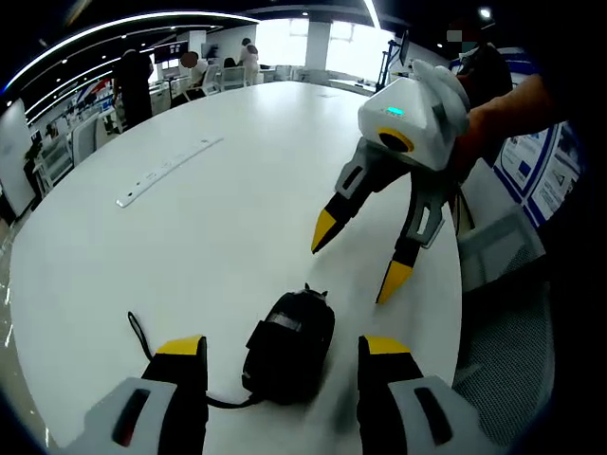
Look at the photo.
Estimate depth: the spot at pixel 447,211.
33.4 cm
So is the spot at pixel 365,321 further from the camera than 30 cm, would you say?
Nope
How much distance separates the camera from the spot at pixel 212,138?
43.9 cm
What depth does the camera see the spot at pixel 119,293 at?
18.2 cm
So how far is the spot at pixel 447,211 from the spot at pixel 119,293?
59.4 cm
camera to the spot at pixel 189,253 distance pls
23.0 cm
